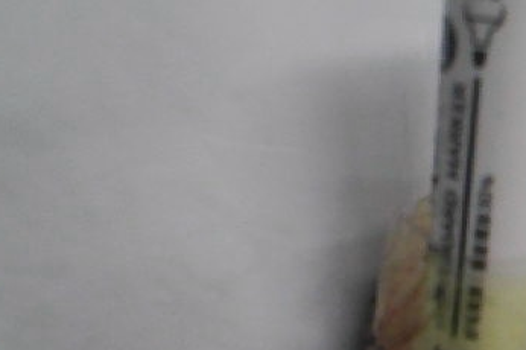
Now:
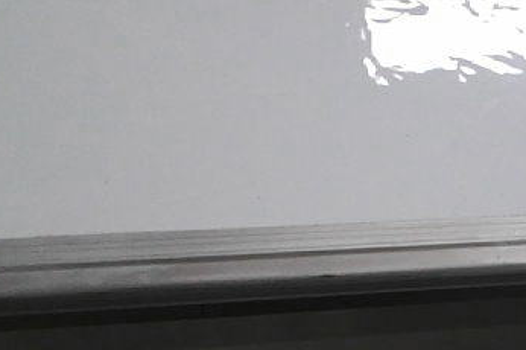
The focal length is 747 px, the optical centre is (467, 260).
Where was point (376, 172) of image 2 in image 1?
out of view
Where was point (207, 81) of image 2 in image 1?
out of view
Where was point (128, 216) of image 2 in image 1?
out of view
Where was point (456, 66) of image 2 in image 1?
out of view
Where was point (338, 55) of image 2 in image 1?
out of view
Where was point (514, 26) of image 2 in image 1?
out of view
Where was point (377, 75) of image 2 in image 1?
out of view
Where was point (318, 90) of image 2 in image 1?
out of view
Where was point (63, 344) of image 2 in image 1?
out of view
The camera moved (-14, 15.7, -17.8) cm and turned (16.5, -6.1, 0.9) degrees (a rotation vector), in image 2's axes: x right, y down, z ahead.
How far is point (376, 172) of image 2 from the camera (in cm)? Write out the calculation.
Match in image 1: out of view, so can't triangulate
Depth by eye ≈ 24.2 cm
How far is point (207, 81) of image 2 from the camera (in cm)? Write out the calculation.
Match in image 1: out of view, so can't triangulate
Depth by eye ≈ 23.9 cm
